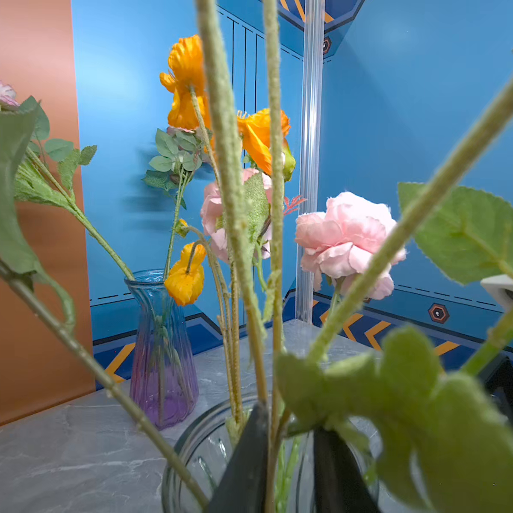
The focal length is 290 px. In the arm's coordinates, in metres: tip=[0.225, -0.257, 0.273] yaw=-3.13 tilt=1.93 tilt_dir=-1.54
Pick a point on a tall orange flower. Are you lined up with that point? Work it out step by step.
Tall orange flower: at (186, 61)
Spot straight below the gripper: (289, 417)
Offset right in the picture ≈ -0.077 m
Offset up in the picture ≈ 0.117 m
Picture right, in the arm's axes = (cos(yaw), sin(yaw)) = (cos(-3.13), sin(-3.13)) = (-1.000, -0.012)
Picture up, in the arm's axes = (-sin(yaw), cos(yaw)) = (0.012, -1.000)
Move = offset right · picture right + offset up · picture up = -0.077 · (-1.000, -0.012) + 0.117 · (0.012, -1.000) = (0.078, -0.116) m
New position = tip + move = (0.225, -0.257) + (0.078, -0.116) = (0.303, -0.373) m
Length of the move = √(0.078² + (-0.116)²) = 0.140 m
Lined up (within 0.02 m)? 0.140 ≥ 0.02, so no
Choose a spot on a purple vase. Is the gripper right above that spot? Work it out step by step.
Purple vase: at (163, 375)
Spot straight below the gripper: (289, 417)
Offset right in the picture ≈ -0.185 m
Offset up in the picture ≈ 0.343 m
Picture right, in the arm's axes = (cos(yaw), sin(yaw)) = (cos(-3.13), sin(-3.13)) = (-1.000, -0.012)
Picture up, in the arm's axes = (-sin(yaw), cos(yaw)) = (0.012, -1.000)
Move = offset right · picture right + offset up · picture up = -0.185 · (-1.000, -0.012) + 0.343 · (0.012, -1.000) = (0.189, -0.341) m
New position = tip + move = (0.225, -0.257) + (0.189, -0.341) = (0.414, -0.598) m
Length of the move = √(0.189² + (-0.341)²) = 0.390 m
Lined up (within 0.02 m)? 0.390 ≥ 0.02, so no
